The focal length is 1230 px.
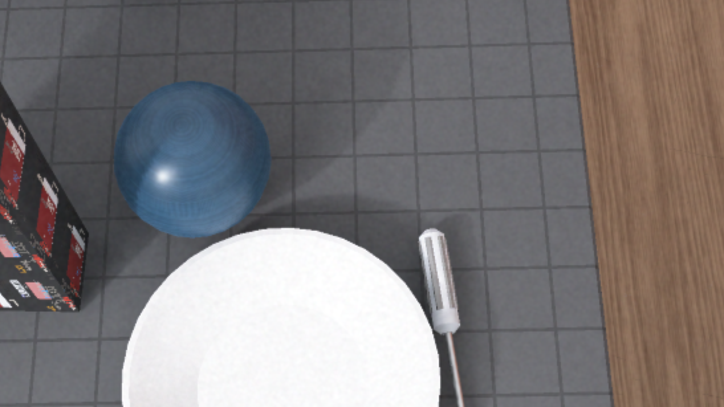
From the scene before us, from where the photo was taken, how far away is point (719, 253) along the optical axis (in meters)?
1.469

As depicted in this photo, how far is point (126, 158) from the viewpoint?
547mm

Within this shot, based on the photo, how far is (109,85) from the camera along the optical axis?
628mm

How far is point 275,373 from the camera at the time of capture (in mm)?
566

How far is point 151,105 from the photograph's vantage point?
54.8cm

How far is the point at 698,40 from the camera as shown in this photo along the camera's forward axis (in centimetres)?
157.9

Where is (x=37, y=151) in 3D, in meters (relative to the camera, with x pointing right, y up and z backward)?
(-0.133, 0.021, -0.503)

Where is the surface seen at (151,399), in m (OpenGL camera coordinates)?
(-0.093, -0.087, -0.550)

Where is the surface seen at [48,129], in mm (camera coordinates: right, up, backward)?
(-159, 37, -619)

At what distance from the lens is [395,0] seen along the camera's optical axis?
64.6 centimetres

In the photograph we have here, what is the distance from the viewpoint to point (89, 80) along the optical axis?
2.065 feet

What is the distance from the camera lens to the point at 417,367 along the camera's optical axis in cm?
55.2
